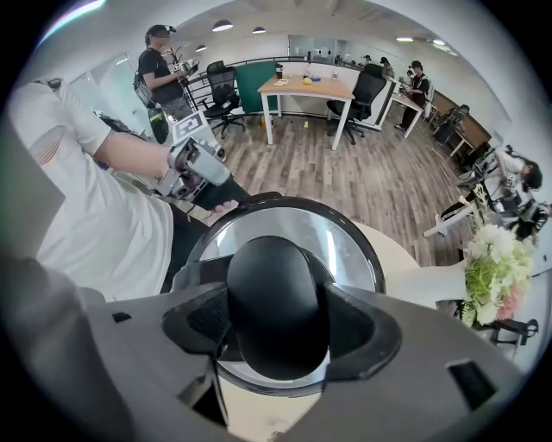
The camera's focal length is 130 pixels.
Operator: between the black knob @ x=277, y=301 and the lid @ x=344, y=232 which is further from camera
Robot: lid
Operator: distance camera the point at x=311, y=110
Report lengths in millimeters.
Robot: 1964
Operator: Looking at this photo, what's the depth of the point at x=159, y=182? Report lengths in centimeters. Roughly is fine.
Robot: 18
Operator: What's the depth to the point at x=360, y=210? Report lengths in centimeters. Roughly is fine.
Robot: 124
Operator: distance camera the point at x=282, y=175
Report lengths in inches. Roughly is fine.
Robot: 58
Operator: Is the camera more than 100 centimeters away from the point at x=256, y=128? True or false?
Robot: true
